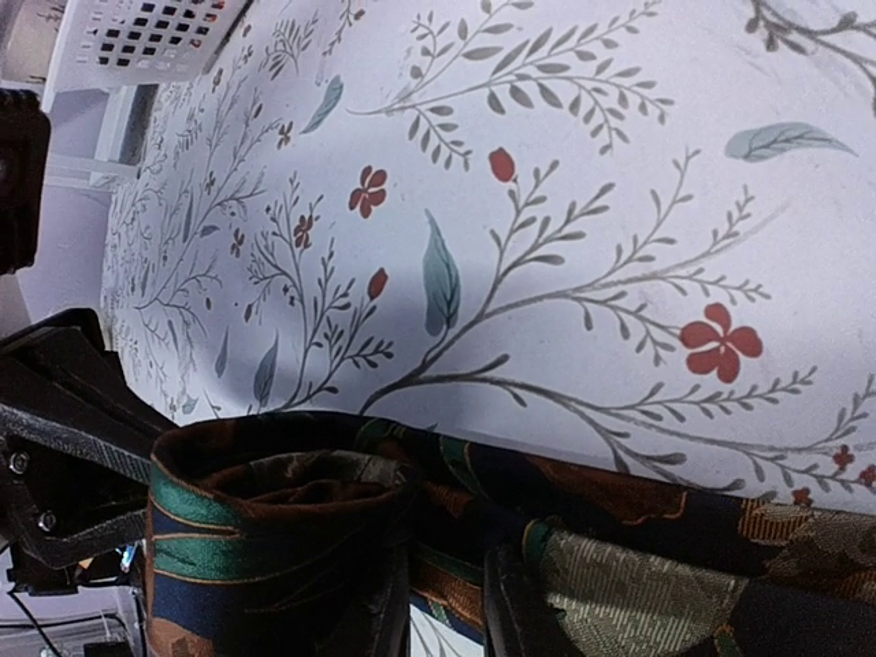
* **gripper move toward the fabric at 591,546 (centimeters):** right 3 / up 2 / back 1
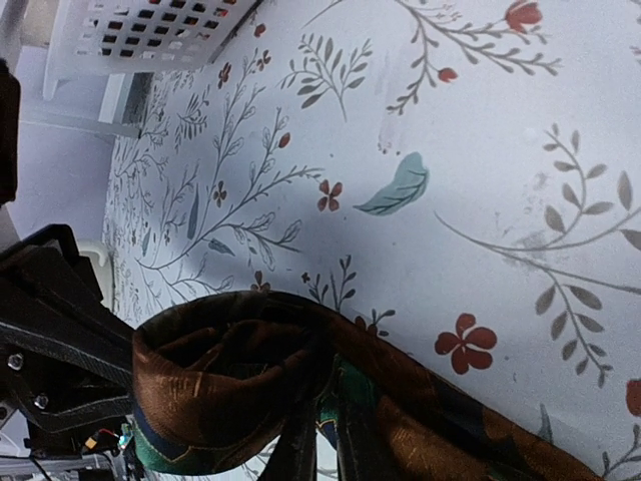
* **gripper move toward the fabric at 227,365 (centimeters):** left 3 / up 1 / forward 1
